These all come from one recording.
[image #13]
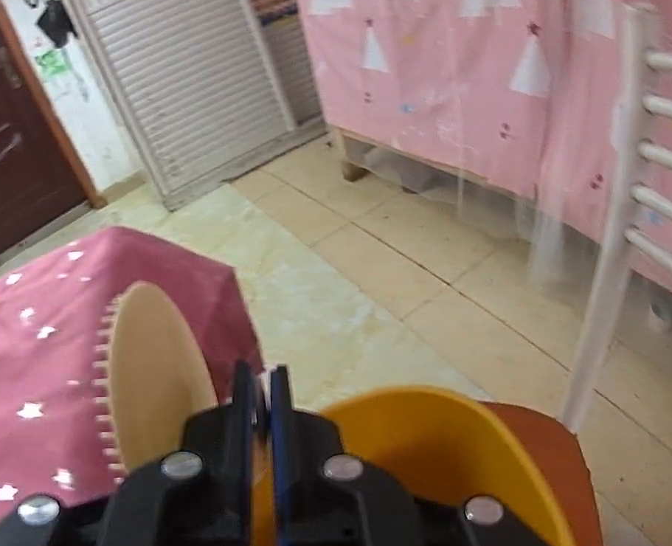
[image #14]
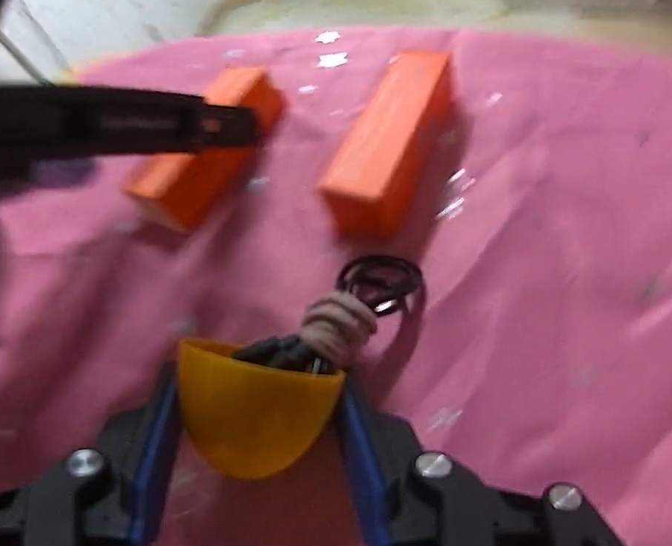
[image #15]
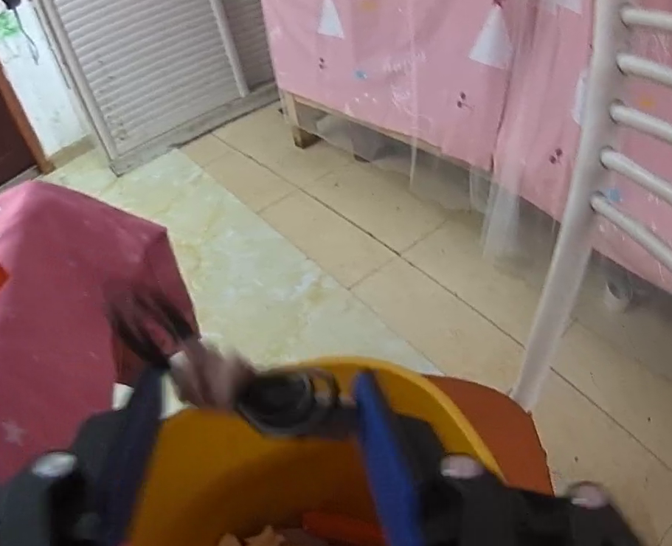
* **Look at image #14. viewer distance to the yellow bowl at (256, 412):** 0.3 feet
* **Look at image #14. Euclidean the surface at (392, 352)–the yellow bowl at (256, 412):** 0.2 feet
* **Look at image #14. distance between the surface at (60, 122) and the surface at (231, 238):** 0.3 feet
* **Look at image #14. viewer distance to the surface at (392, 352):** 0.5 feet
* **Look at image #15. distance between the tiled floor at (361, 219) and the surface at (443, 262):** 1.0 feet
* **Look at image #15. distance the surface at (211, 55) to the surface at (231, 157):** 1.8 feet
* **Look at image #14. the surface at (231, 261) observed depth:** 0.6 feet
